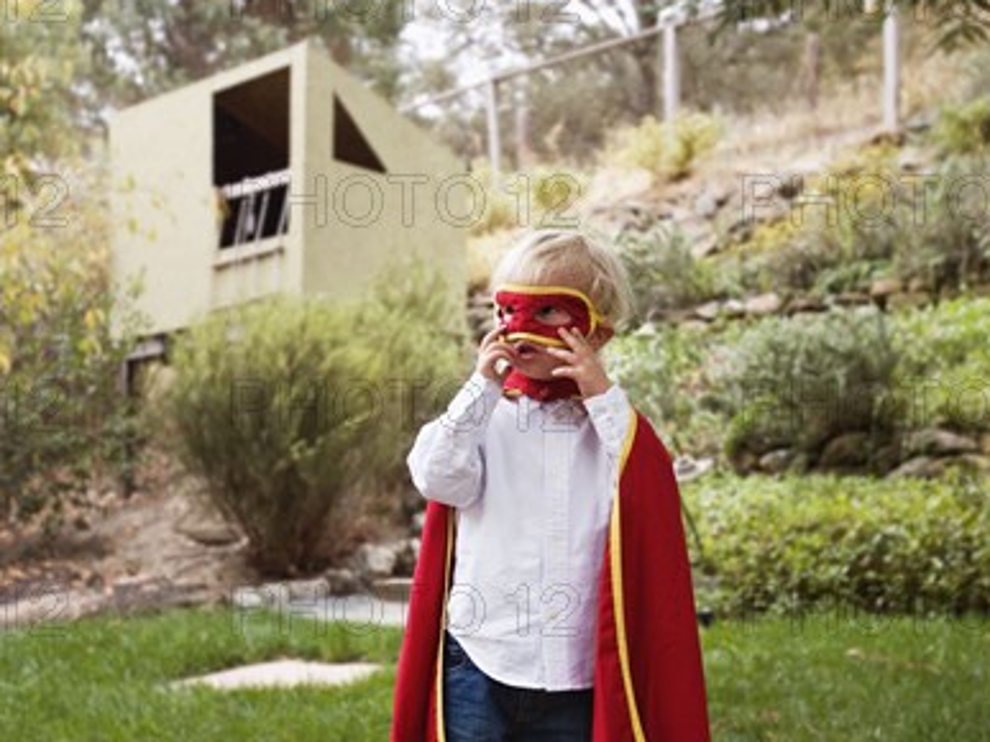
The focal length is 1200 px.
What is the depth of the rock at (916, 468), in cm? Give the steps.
Edges: (891, 470), (942, 470)
Actual size ≈ 30.0 cm
Size in pixels = 942 − 891 = 51 px
Depth = focal length × actual size / size in pixels = 1200 × 30.0 / 51 = 705.9 cm
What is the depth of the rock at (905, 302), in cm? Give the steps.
Edges: (887, 301), (931, 301)
Actual size ≈ 34.7 cm
Size in pixels = 931 − 887 = 44 px
Depth = focal length × actual size / size in pixels = 1200 × 34.7 / 44 = 946.4 cm
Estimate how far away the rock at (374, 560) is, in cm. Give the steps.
Edges: (352, 561), (399, 561)
Actual size ≈ 29.4 cm
Size in pixels = 399 − 352 = 47 px
Depth = focal length × actual size / size in pixels = 1200 × 29.4 / 47 = 750.6 cm
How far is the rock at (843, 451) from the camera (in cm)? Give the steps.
Edges: (821, 451), (869, 451)
Actual size ≈ 30.0 cm
Size in pixels = 869 − 821 = 48 px
Depth = focal length × actual size / size in pixels = 1200 × 30.0 / 48 = 750.0 cm
